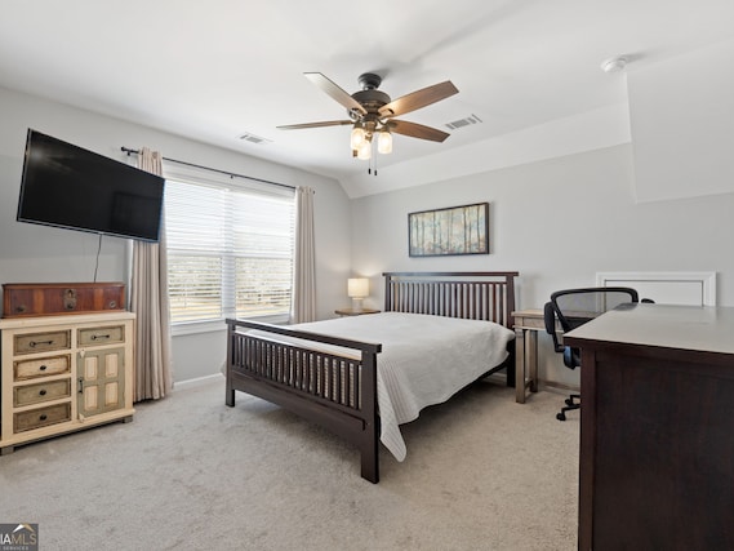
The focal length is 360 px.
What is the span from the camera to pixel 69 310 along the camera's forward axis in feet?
9.57

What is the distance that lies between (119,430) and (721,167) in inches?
203

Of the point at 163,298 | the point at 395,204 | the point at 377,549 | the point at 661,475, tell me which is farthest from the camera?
the point at 395,204

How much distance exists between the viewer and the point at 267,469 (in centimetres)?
227

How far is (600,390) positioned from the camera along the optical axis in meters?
0.86

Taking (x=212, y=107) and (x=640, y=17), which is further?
(x=212, y=107)

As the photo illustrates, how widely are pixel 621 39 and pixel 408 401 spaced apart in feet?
8.58

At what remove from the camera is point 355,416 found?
2272 millimetres

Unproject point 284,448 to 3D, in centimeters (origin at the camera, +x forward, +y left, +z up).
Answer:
(253, 58, -121)

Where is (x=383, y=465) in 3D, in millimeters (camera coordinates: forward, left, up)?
(2329, -110, -1220)

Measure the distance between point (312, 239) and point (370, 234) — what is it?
0.94m

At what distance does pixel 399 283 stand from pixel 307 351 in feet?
8.41

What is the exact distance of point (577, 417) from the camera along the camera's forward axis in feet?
9.94

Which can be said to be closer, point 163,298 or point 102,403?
point 102,403

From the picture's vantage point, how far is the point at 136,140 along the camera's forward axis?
3.52 metres

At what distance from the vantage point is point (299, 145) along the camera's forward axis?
4016mm

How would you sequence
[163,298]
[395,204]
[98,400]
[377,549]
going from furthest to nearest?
1. [395,204]
2. [163,298]
3. [98,400]
4. [377,549]

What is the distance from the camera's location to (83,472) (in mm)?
2222

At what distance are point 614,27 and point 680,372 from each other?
2243 mm

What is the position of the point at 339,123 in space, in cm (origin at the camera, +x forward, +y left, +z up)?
(255, 19, 107)

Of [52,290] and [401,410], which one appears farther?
[52,290]

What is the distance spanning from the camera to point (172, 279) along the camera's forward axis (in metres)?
3.81

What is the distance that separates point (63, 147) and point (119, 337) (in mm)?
1472
